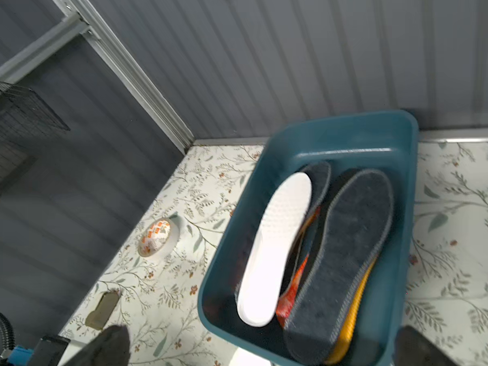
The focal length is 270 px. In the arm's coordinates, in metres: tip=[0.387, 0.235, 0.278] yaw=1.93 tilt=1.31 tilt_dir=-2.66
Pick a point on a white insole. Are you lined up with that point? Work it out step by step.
White insole: at (276, 250)
Spot straight below the gripper: below the image
Error right in the image ≈ -0.080 m
Error up in the image ≈ 0.184 m
Image right, in the arm's axes = (cos(yaw), sin(yaw)) = (cos(1.93), sin(1.93)) = (-0.352, 0.936)
Image up, in the arm's axes = (-sin(yaw), cos(yaw)) = (-0.936, -0.352)
Move = error right × image right + error up × image up = -0.080 × (-0.352, 0.936) + 0.184 × (-0.936, -0.352) = (-0.144, -0.140) m
Goal = tip + move = (0.387, 0.235) + (-0.144, -0.140) = (0.243, 0.095) m
Distance to move = √((-0.144)² + (-0.140)²) = 0.201 m
Lined up (within 0.02 m)? 0.201 ≥ 0.02, so no
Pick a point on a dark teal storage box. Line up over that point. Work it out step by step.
Dark teal storage box: at (340, 136)
Spot straight below the gripper: below the image
Error right in the image ≈ 0.047 m
Error up in the image ≈ 0.368 m
Image right, in the arm's axes = (cos(yaw), sin(yaw)) = (cos(1.93), sin(1.93)) = (-0.352, 0.936)
Image up, in the arm's axes = (-sin(yaw), cos(yaw)) = (-0.936, -0.352)
Move = error right × image right + error up × image up = 0.047 × (-0.352, 0.936) + 0.368 × (-0.936, -0.352) = (-0.361, -0.086) m
Goal = tip + move = (0.387, 0.235) + (-0.361, -0.086) = (0.026, 0.149) m
Distance to move = √((-0.361)² + (-0.086)²) = 0.371 m
Already lined up (within 0.02 m)? 0.371 ≥ 0.02, so no
